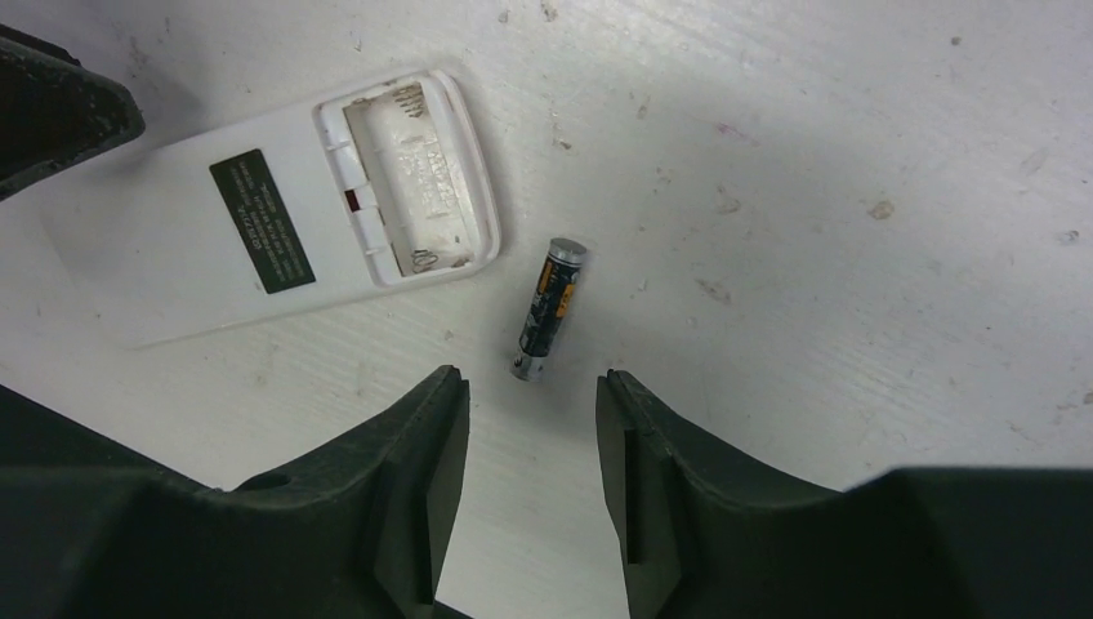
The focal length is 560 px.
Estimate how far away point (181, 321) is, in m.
0.17
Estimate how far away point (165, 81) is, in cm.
15.8
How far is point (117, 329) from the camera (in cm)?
17.0
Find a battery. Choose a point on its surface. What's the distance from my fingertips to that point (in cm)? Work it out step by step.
Where the fingertips would meet: pixel (531, 377), depth ≈ 14.9 cm
Battery: pixel (552, 311), depth ≈ 15.4 cm
Ahead = object depth - fingertip depth = 15.4 - 14.9 = 0.5 cm
Right of the fingertips ≈ 0.6 cm
Down from the fingertips ≈ -1.7 cm
Straight-line distance = √(ahead² + right² + down²) = √(0.5² + 0.6² + (-1.7)²) = 1.9 cm
